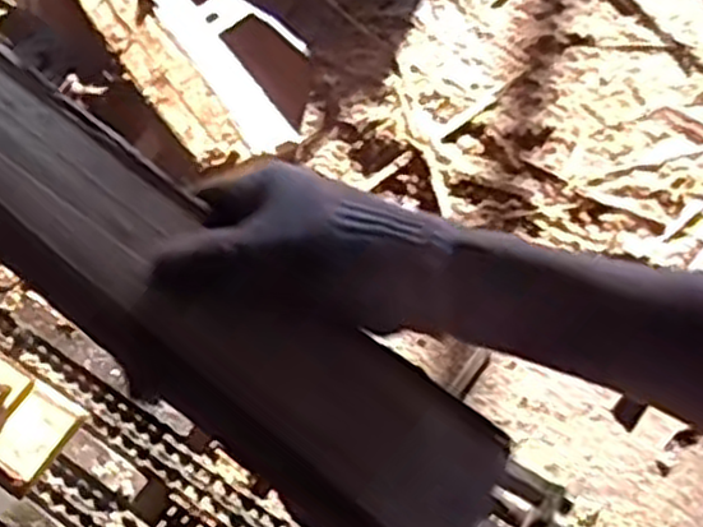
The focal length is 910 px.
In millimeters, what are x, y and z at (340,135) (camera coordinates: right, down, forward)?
(-32, -261, 1913)

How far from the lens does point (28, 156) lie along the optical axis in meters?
0.437

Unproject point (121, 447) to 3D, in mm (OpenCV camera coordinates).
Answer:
(-155, 125, 606)

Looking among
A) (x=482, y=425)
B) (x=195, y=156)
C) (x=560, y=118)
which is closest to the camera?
(x=482, y=425)

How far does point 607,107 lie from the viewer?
2.060 m

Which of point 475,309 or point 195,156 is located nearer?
point 475,309

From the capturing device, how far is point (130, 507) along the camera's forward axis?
1.925ft

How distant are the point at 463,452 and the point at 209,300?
0.143 meters

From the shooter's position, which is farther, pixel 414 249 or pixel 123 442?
pixel 123 442

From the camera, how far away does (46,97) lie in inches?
17.90

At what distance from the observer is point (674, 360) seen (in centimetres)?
45.4

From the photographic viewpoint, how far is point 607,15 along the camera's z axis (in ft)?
7.295

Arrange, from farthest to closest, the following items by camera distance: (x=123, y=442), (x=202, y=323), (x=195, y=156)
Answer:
(x=195, y=156)
(x=123, y=442)
(x=202, y=323)

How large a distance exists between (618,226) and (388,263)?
1514 millimetres

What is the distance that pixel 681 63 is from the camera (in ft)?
7.162

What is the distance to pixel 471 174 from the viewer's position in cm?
190.2

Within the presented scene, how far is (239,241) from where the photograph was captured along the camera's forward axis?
440 millimetres

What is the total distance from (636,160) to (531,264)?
1.618 metres

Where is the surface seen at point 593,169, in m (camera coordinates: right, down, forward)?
(0.450, -0.187, 1.966)

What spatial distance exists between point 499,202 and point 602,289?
4.676 ft

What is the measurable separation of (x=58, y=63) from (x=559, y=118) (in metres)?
1.399

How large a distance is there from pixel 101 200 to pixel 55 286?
2.08 inches
